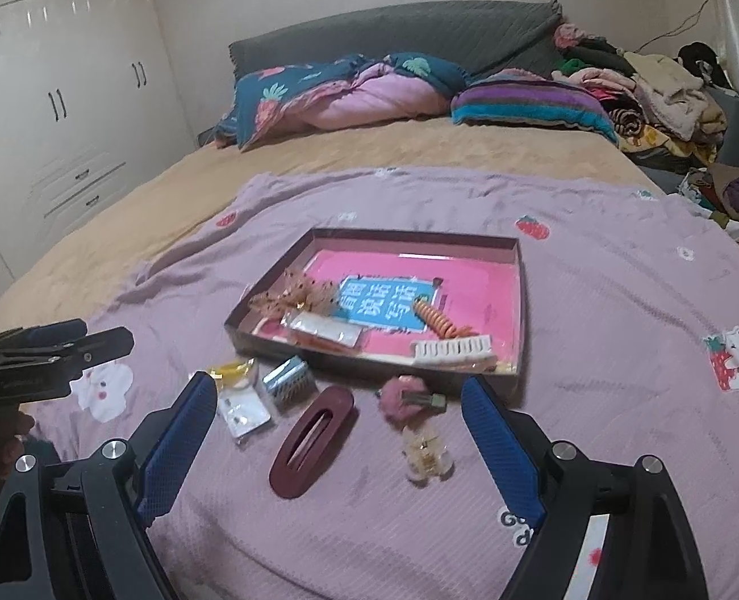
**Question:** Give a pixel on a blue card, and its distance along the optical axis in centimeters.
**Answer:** <388, 302>, 40.6 cm

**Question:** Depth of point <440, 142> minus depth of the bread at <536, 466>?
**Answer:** no bread in this image

